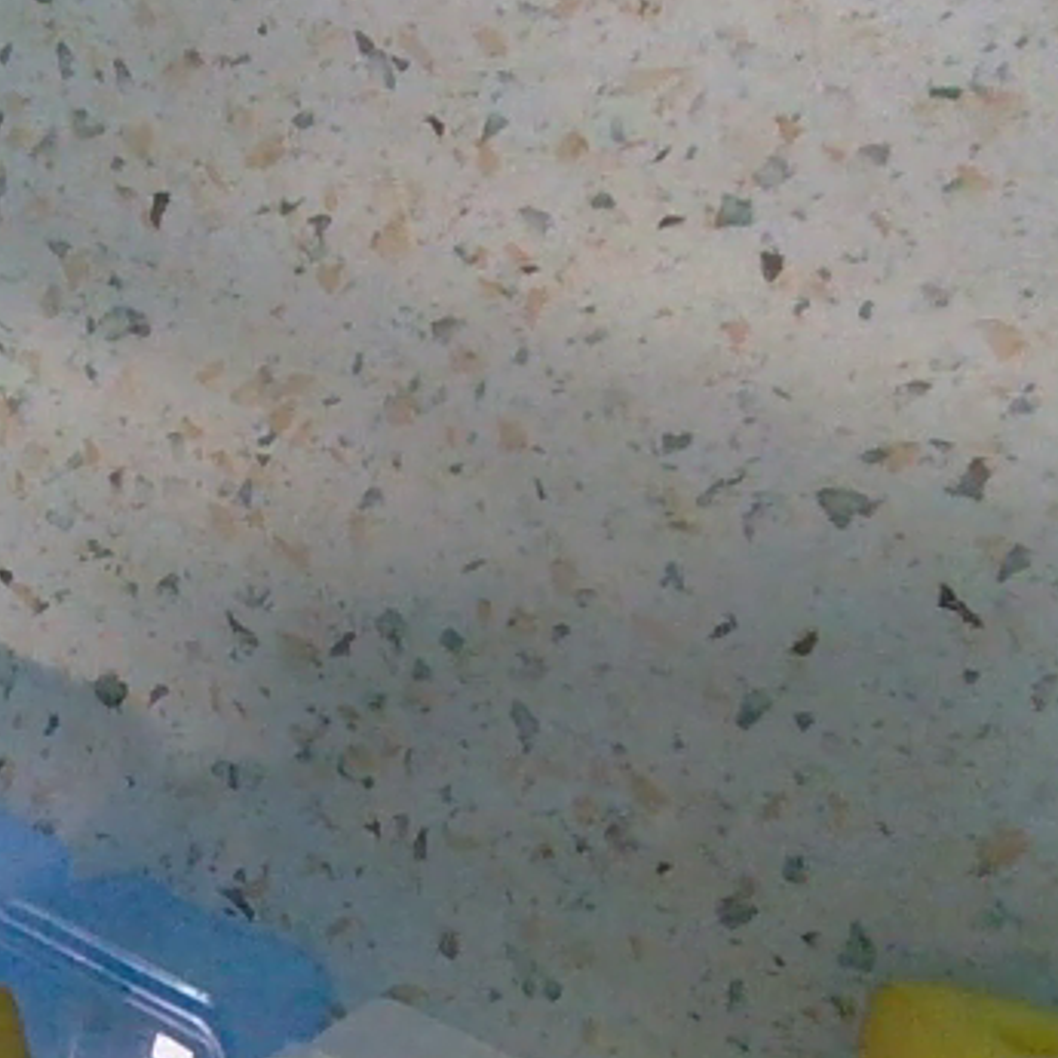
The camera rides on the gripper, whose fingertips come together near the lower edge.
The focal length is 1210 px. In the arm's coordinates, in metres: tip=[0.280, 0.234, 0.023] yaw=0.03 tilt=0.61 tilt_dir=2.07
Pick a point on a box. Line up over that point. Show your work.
Box: pixel (81, 1035)
Spot straight below the gripper: (442, 1044)
Offset right in the image ≈ -0.028 m
Offset up in the image ≈ 0.000 m
Image right, in the arm's axes = (cos(yaw), sin(yaw)) = (cos(0.03), sin(0.03)) = (1.000, 0.030)
Image up, in the arm's axes = (-sin(yaw), cos(yaw)) = (-0.030, 1.000)
Move = offset right · image right + offset up · image up = -0.028 · (1.000, 0.030) + 0.000 · (-0.030, 1.000) = (-0.028, -0.001) m
New position = tip + move = (0.280, 0.234) + (-0.028, -0.001) = (0.252, 0.233) m
Length of the move = √((-0.028)² + (-0.001)²) = 0.028 m
Lined up before the move (within 0.02 m)? 0.028 ≥ 0.02, so no
